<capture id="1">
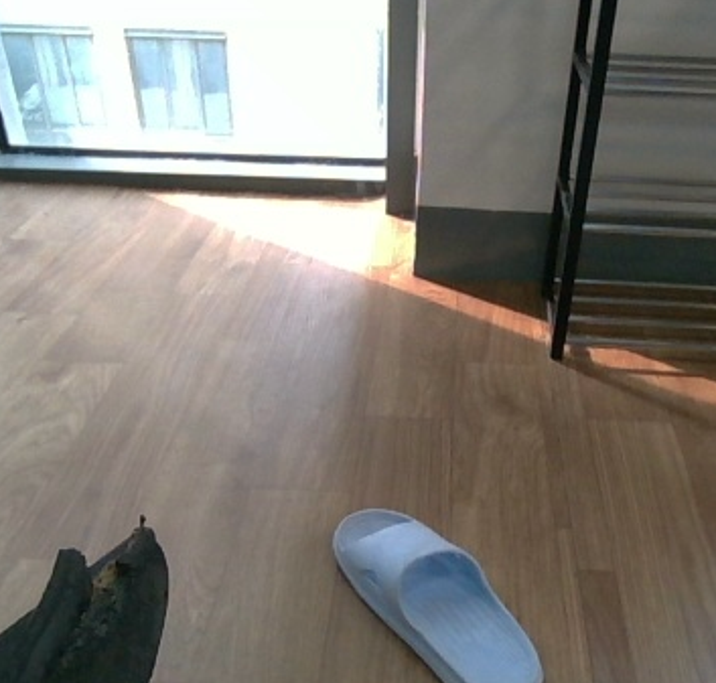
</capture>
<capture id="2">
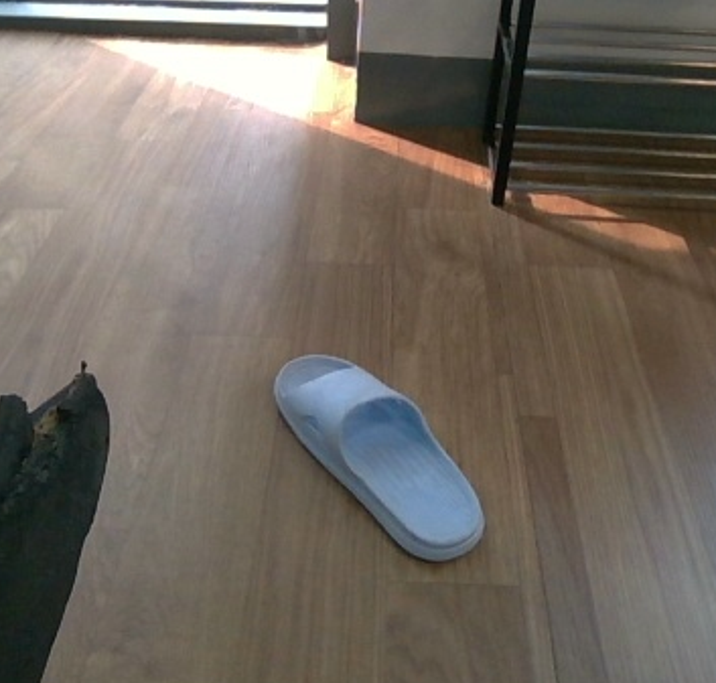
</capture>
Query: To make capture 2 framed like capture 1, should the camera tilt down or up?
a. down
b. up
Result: b
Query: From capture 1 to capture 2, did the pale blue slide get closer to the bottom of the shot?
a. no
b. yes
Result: a
